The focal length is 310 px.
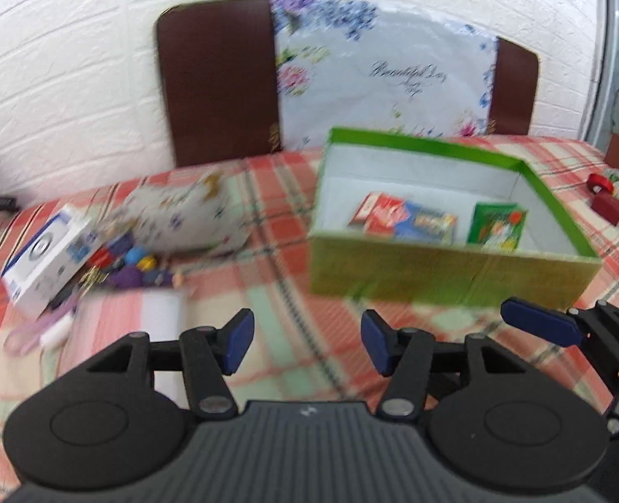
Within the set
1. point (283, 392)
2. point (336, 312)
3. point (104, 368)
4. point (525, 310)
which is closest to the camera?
point (104, 368)

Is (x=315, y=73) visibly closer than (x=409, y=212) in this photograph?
No

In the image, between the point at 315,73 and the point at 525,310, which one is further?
the point at 315,73

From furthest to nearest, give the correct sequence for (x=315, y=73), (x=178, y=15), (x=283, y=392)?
(x=315, y=73), (x=178, y=15), (x=283, y=392)

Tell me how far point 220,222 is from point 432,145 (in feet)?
0.906

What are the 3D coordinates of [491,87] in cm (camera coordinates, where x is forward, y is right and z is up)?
(52.3, 40.2, 35.8)

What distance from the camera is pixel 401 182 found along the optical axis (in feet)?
1.285

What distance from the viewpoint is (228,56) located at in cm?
36.0

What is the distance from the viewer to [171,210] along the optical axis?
22.7cm

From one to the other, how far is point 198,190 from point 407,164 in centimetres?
26.7

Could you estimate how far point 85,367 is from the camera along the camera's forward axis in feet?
0.211

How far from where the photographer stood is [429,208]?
353 millimetres

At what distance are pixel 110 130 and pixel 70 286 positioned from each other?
0.900ft

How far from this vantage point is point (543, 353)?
0.647 feet

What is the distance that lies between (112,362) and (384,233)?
25.5cm

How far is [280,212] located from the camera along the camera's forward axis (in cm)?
33.8

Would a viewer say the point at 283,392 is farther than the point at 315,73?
No

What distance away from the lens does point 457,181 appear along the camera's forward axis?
37.7 cm

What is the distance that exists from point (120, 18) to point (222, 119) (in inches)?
9.21

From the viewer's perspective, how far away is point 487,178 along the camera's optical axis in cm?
36.7

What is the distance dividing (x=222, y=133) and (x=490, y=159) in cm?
38.6

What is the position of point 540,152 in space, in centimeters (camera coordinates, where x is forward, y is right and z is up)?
(54.8, 54.5, 22.9)

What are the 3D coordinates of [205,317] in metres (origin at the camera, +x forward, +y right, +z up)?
(0.231, -0.082, -0.053)
